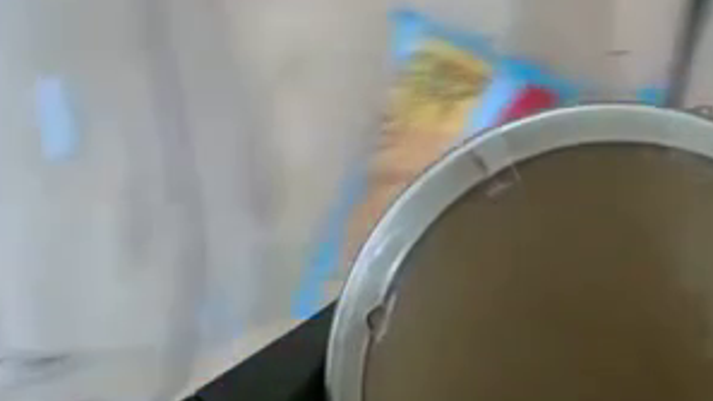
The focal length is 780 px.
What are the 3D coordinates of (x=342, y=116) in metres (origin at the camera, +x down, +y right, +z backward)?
(-0.039, -0.005, -0.370)

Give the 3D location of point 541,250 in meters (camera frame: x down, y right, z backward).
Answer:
(0.005, 0.018, -0.074)

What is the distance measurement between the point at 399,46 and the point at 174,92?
0.361ft

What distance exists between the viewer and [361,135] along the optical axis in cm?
36.8

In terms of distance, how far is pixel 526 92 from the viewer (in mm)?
336

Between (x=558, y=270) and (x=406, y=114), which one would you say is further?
(x=406, y=114)

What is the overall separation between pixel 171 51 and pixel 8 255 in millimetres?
128

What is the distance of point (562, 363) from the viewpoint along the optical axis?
7.4 cm

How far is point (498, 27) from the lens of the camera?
35.0cm

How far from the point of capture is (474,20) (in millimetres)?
352

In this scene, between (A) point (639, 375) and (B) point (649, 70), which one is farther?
(B) point (649, 70)

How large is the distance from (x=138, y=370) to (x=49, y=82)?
5.69 inches

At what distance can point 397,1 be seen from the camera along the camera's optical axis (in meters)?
0.36

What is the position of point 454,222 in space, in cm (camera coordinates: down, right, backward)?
(0.2, 1.0, -7.5)

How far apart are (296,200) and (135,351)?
0.355 feet

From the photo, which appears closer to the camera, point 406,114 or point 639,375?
point 639,375

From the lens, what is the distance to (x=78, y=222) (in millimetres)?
405

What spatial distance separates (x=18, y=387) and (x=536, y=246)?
15.60 inches

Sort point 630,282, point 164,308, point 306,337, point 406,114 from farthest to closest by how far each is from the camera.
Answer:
point 164,308
point 406,114
point 306,337
point 630,282

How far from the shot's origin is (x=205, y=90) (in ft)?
1.26

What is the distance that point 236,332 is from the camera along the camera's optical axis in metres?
0.39

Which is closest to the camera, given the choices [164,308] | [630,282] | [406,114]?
[630,282]

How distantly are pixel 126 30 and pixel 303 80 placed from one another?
0.09 m
